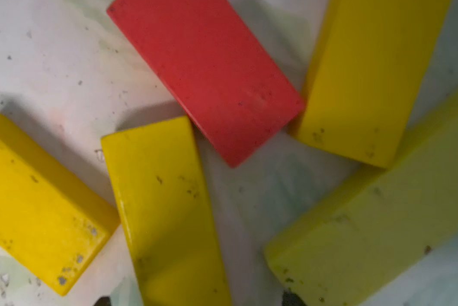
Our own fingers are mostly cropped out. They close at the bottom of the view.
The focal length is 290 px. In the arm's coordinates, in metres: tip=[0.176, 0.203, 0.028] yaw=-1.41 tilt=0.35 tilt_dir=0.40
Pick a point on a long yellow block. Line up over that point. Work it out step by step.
Long yellow block: at (171, 244)
Where the gripper would land: (190, 297)
Error right in the image: about -0.007 m
Error up in the image: about 0.017 m
Image right, in the arm's axes = (cos(yaw), sin(yaw)) = (cos(-1.41), sin(-1.41)) = (0.160, -0.987)
Image up, in the arm's axes = (-sin(yaw), cos(yaw)) = (0.987, 0.160)
Move = error right * image right + error up * image up = -0.007 * (0.160, -0.987) + 0.017 * (0.987, 0.160) = (0.016, 0.010) m
Goal = tip + move = (0.176, 0.203) + (0.016, 0.010) = (0.192, 0.213) m
Distance to move = sqrt(0.016^2 + 0.010^2) = 0.019 m
Lined up to begin with (within 0.02 m)? 0.019 < 0.02, so yes
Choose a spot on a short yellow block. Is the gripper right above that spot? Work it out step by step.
Short yellow block: at (23, 201)
Where the gripper would land: (190, 297)
Error right in the image: about -0.057 m
Error up in the image: about 0.030 m
Image right, in the arm's axes = (cos(yaw), sin(yaw)) = (cos(-1.41), sin(-1.41)) = (0.160, -0.987)
Image up, in the arm's axes = (-sin(yaw), cos(yaw)) = (0.987, 0.160)
Move = error right * image right + error up * image up = -0.057 * (0.160, -0.987) + 0.030 * (0.987, 0.160) = (0.020, 0.061) m
Goal = tip + move = (0.176, 0.203) + (0.020, 0.061) = (0.196, 0.264) m
Distance to move = sqrt(0.020^2 + 0.061^2) = 0.064 m
Lined up (within 0.02 m)? 0.064 >= 0.02, so no
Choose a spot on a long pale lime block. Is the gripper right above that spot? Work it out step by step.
Long pale lime block: at (410, 194)
Where the gripper would land: (190, 297)
Error right in the image: about 0.067 m
Error up in the image: about 0.036 m
Image right, in the arm's axes = (cos(yaw), sin(yaw)) = (cos(-1.41), sin(-1.41)) = (0.160, -0.987)
Image up, in the arm's axes = (-sin(yaw), cos(yaw)) = (0.987, 0.160)
Move = error right * image right + error up * image up = 0.067 * (0.160, -0.987) + 0.036 * (0.987, 0.160) = (0.046, -0.060) m
Goal = tip + move = (0.176, 0.203) + (0.046, -0.060) = (0.222, 0.143) m
Distance to move = sqrt(0.046^2 + (-0.060)^2) = 0.076 m
Lined up (within 0.02 m)? 0.076 >= 0.02, so no
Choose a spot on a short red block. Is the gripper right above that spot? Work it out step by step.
Short red block: at (204, 50)
Where the gripper would land: (190, 297)
Error right in the image: about 0.003 m
Error up in the image: about 0.075 m
Image right, in the arm's axes = (cos(yaw), sin(yaw)) = (cos(-1.41), sin(-1.41)) = (0.160, -0.987)
Image up, in the arm's axes = (-sin(yaw), cos(yaw)) = (0.987, 0.160)
Move = error right * image right + error up * image up = 0.003 * (0.160, -0.987) + 0.075 * (0.987, 0.160) = (0.075, 0.009) m
Goal = tip + move = (0.176, 0.203) + (0.075, 0.009) = (0.251, 0.212) m
Distance to move = sqrt(0.075^2 + 0.009^2) = 0.076 m
Lined up (within 0.02 m)? 0.076 >= 0.02, so no
